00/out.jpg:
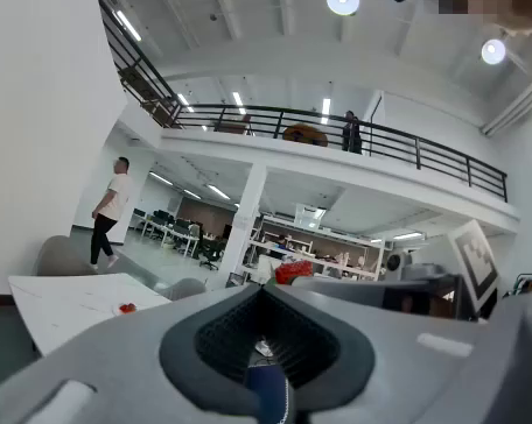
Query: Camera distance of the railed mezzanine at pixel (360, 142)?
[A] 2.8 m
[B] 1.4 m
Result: [A] 2.8 m
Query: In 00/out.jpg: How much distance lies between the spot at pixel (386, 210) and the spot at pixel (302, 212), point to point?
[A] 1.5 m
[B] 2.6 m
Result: [B] 2.6 m
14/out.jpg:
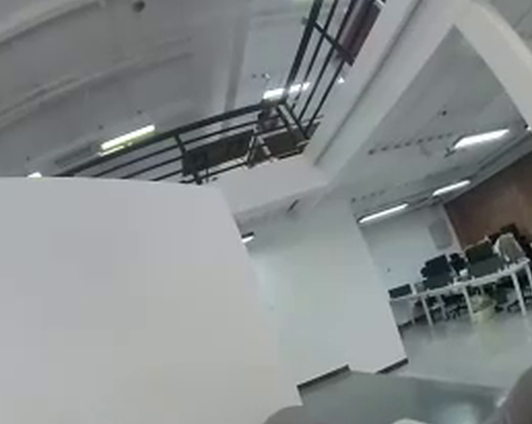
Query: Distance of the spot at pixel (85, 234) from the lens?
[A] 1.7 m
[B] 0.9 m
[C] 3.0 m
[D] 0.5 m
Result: [A] 1.7 m
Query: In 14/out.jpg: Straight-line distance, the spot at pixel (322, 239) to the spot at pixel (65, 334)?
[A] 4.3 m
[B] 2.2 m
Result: [A] 4.3 m
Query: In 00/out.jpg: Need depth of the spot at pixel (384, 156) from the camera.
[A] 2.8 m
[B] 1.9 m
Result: [A] 2.8 m
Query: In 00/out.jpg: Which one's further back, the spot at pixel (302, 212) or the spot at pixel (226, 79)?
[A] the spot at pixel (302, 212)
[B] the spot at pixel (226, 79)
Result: [B] the spot at pixel (226, 79)
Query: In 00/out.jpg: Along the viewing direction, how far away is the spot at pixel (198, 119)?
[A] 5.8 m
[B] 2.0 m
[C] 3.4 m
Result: [C] 3.4 m
